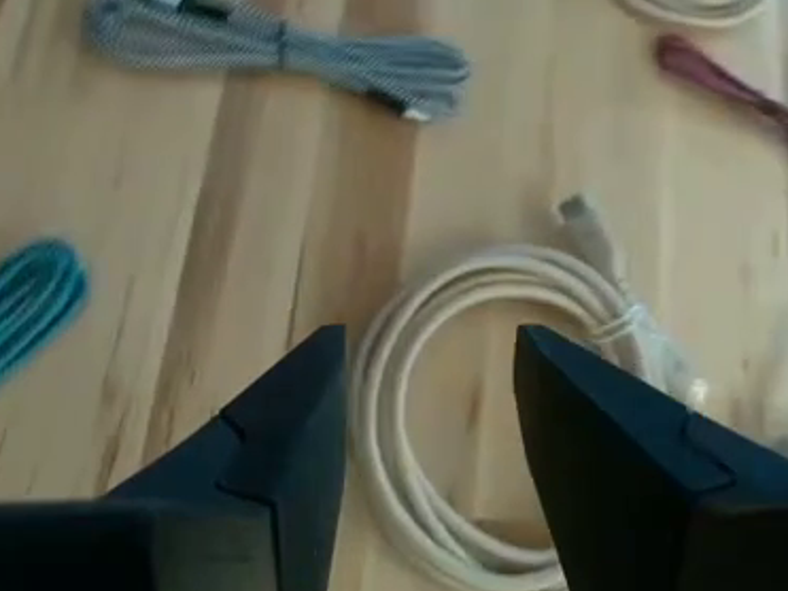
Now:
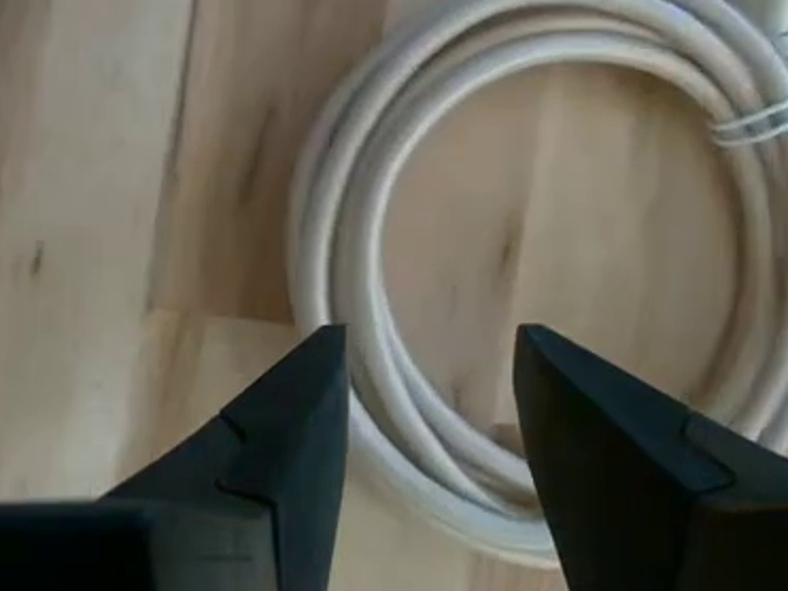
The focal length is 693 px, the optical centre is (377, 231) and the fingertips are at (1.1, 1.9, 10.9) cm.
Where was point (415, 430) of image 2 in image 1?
[428, 515]
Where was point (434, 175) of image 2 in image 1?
[431, 365]
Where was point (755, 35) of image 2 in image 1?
[602, 280]
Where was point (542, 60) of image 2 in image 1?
[487, 299]
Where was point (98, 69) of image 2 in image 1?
[249, 304]
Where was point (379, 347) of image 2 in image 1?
[405, 467]
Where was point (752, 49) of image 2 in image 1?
[602, 288]
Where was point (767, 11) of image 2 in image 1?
[608, 268]
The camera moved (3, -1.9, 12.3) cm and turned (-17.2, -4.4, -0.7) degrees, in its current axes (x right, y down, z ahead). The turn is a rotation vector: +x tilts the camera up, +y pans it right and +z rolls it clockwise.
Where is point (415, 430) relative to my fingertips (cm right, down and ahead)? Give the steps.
Same point in image 1: (428, 515)
Lens distortion: small
Corrected for the turn = (428, 515) rotated by (17.2, 4.4, 0.7) degrees = (475, 295)
Shift in y = 295 - 430 = -135 px
Pixels from centre = 295 - 231 = 64 px
Depth = (focal length × move down - pixels from centre × move ahead) / shift = (693 × (-1.9) - 64 × 12.3) / (-135) = (-1316.7 - 787.2) / (-135) = -2103.9 / (-135) = 15.6 cm
Right of the camera = (x - centre x) × depth / focal length = (415 - 377) × 15.6 / 693 = 0.9 cm
Down from the camera = (y - centre y) × depth / focal length = (430 - 231) × 15.6 / 693 = 4.5 cm
Offset = (right, down, depth) - fingertips = (0.9, 4.5, 15.6) - (1.1, 1.9, 10.9) = (-0.2, 2.6, 4.7) cm
Between the fingers? no
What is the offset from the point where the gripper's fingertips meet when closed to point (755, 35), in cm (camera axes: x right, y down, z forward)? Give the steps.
Same point in image 1: (602, 280)
Lens distortion: small
Corrected for the turn = (602, 280) rotated by (17.2, 4.4, 0.7) degrees = (670, 71)
Shift in x = 670 - 755 = -85 px
Pixels from centre = 670 - 377 = 293 px
Depth = (focal length × move right - pixels from centre × move ahead) / shift = (693 × 3 - 293 × 12.3) / (-85) = (2079 - 3603.9) / (-85) = -1524.9 / (-85) = 17.9 cm
Right of the camera = (x - centre x) × depth / focal length = (755 - 377) × 17.9 / 693 = 9.8 cm
Down from the camera = (y - centre y) × depth / focal length = (35 - 231) × 17.9 / 693 = -5.1 cm
Offset = (right, down, depth) - fingertips = (9.8, -5.1, 17.9) - (1.1, 1.9, 10.9) = (8.7, -7.0, 7.0) cm
Between the fingers? no
